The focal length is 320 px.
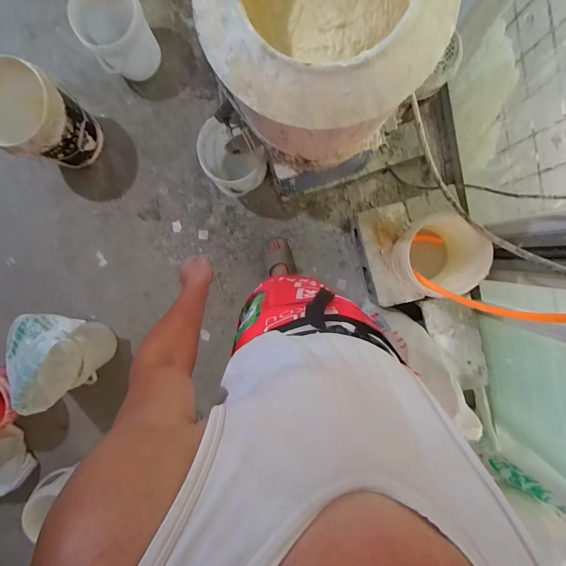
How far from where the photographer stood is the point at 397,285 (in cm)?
126.2

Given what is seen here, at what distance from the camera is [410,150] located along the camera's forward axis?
53.08 inches

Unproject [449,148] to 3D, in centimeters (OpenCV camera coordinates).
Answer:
(72.3, -58.6, 138.9)

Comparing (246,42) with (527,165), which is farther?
(527,165)

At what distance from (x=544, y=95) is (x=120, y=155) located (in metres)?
1.600

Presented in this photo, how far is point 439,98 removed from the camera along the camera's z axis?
4.482ft

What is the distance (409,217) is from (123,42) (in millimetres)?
1297

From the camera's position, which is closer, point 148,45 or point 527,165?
point 527,165

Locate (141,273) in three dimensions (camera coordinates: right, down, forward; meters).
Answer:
(-0.687, -0.049, 1.558)

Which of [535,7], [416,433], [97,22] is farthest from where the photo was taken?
[97,22]

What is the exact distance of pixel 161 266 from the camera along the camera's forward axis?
1.545 m

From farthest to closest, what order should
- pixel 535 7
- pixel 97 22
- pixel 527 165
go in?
1. pixel 97 22
2. pixel 527 165
3. pixel 535 7

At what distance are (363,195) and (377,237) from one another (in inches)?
11.28

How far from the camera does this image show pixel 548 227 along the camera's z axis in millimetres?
937

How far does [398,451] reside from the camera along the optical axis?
254mm

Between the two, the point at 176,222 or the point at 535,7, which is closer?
the point at 535,7

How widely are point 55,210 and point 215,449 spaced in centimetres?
189.7

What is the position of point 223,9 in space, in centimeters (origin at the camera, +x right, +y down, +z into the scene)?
(-10.6, -48.4, 56.5)

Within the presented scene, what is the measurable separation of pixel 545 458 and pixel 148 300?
173.6cm

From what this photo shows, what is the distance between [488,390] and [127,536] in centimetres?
160.3

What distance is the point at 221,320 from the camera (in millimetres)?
1513

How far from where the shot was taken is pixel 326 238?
1.462 metres

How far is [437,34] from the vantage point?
55.5cm
